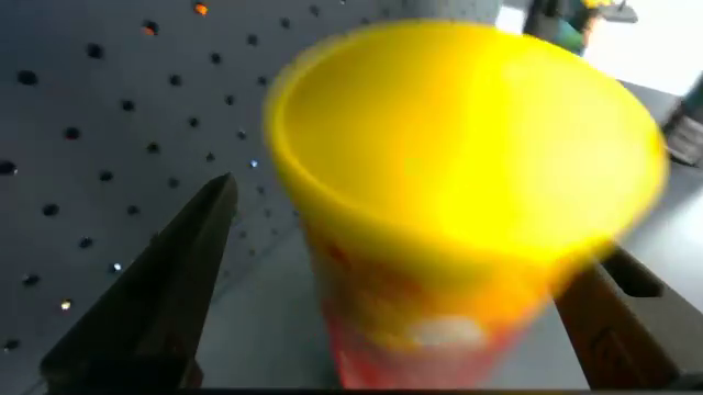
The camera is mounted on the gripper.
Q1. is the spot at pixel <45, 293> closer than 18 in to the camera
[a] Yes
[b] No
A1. [a] Yes

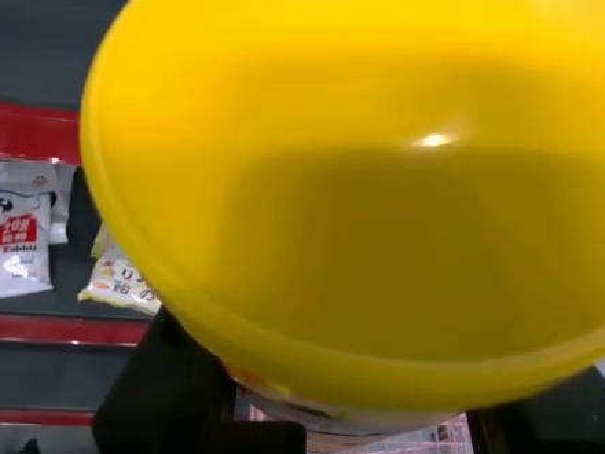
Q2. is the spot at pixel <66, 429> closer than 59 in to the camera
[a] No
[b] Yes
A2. [b] Yes

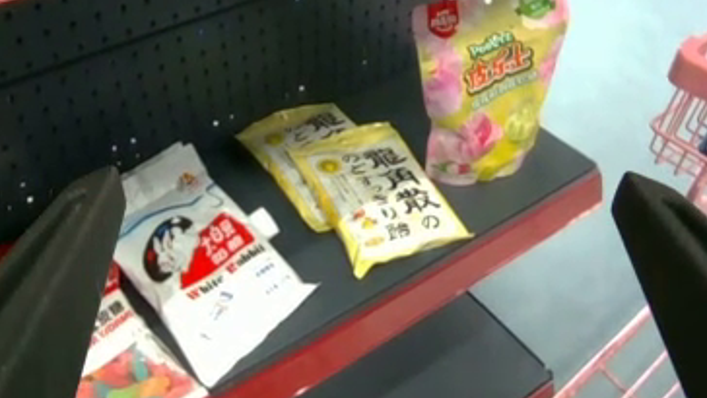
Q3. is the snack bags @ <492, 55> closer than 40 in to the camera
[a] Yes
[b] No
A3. [a] Yes

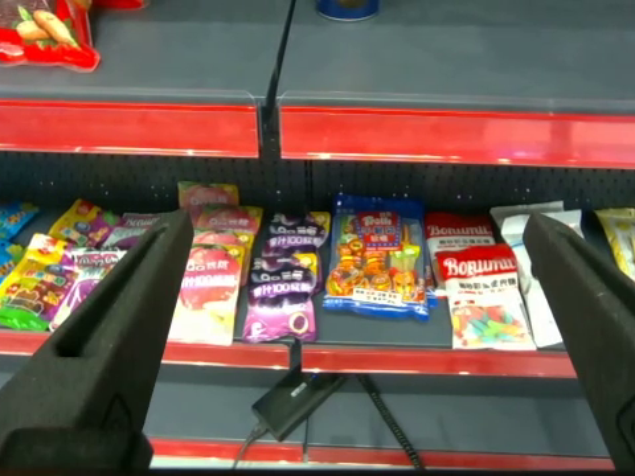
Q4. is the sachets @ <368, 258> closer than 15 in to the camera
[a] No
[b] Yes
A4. [a] No

